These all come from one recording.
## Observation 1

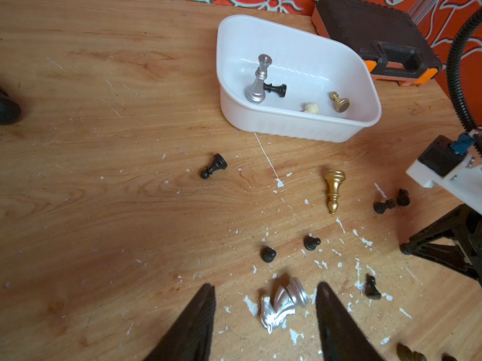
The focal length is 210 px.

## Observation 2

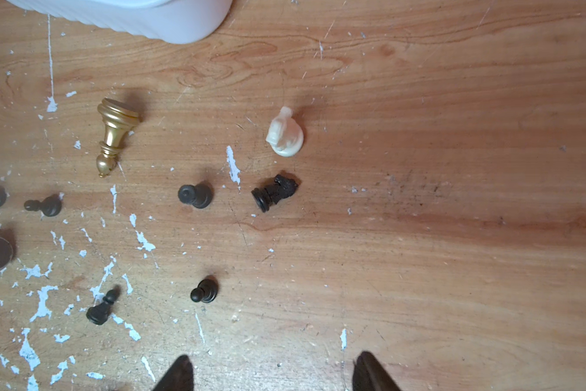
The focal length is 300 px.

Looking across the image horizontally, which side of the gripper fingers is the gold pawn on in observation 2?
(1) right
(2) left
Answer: 2
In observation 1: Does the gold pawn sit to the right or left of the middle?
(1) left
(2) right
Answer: 2
